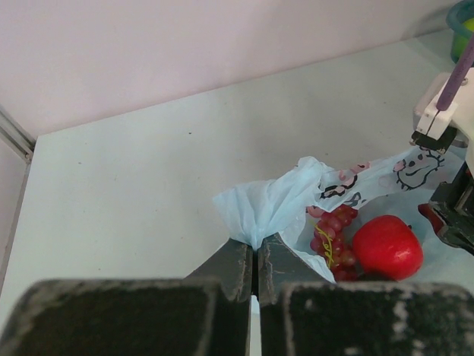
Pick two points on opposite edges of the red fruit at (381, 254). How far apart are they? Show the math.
Actual span: about 6.7 cm
Edge pixels: (362, 267), (412, 233)
Span in the image = sqrt((412 - 362)^2 + (267 - 233)^2) = 60 px
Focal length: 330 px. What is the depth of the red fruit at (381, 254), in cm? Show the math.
Depth = focal length * actual span / span in the image = 330 * 6.7 / 60 = 36.9 cm
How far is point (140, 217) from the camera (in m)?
0.512
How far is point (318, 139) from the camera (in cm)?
56.4
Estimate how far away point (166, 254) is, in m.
0.468
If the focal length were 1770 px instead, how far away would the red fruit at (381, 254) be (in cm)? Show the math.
Depth = focal length * actual span / span in the image = 1770 * 6.7 / 60 = 197.7 cm
